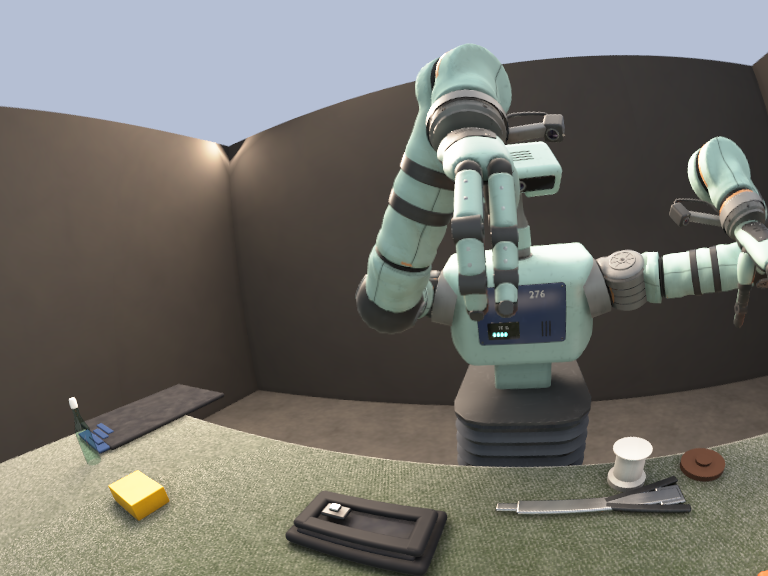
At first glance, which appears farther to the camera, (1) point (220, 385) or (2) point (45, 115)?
(1) point (220, 385)

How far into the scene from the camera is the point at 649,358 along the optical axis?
1900 millimetres

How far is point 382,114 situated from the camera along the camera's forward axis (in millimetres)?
2416

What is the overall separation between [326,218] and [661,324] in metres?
2.669

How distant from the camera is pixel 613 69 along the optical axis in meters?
1.719

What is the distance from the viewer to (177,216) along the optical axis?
2487mm

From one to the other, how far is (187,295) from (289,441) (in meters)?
1.462

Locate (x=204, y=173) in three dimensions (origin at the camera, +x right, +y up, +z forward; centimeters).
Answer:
(-165.2, 105.3, 275.7)

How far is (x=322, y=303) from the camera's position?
2.817m

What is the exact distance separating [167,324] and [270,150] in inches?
68.98

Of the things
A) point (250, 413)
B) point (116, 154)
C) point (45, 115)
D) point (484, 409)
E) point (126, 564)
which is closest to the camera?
point (126, 564)

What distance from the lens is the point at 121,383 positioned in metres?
1.896

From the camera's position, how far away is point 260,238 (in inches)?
117.68

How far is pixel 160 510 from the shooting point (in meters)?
0.489

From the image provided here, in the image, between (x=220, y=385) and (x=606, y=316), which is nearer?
(x=606, y=316)

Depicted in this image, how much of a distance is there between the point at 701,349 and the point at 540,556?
2493 millimetres

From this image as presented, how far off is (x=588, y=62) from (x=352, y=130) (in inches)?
74.68

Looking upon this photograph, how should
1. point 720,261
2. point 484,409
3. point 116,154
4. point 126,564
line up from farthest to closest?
point 116,154
point 484,409
point 720,261
point 126,564

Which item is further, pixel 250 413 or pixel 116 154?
pixel 250 413

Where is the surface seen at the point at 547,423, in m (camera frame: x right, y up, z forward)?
(0.323, -0.268, 0.592)

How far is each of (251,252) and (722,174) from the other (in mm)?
3252

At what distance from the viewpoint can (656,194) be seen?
69.31 inches

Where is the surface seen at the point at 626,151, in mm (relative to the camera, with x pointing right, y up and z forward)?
(1642, 924, 1802)
